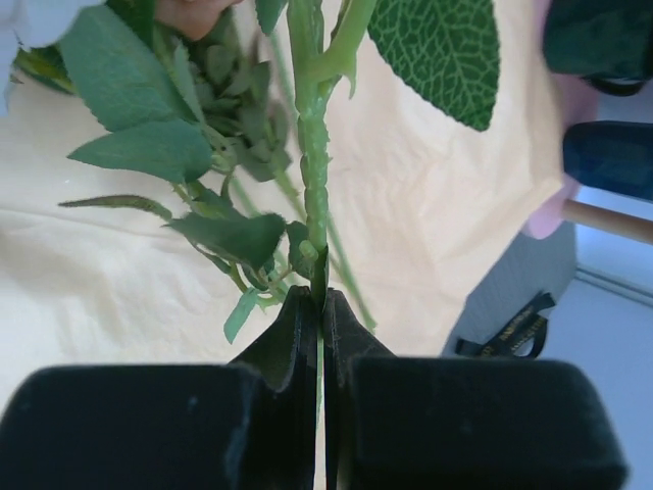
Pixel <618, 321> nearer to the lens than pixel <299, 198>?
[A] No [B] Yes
A
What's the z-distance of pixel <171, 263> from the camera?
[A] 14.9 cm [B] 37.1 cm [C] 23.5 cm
C
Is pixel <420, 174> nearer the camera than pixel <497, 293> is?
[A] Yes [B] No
A
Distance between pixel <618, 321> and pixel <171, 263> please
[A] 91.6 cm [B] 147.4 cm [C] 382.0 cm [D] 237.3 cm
A
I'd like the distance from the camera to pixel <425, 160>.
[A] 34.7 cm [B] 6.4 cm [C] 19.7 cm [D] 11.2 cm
A
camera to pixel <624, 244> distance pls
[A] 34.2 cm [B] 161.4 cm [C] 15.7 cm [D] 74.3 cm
D
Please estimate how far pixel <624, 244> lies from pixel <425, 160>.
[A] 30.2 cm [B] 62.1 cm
B
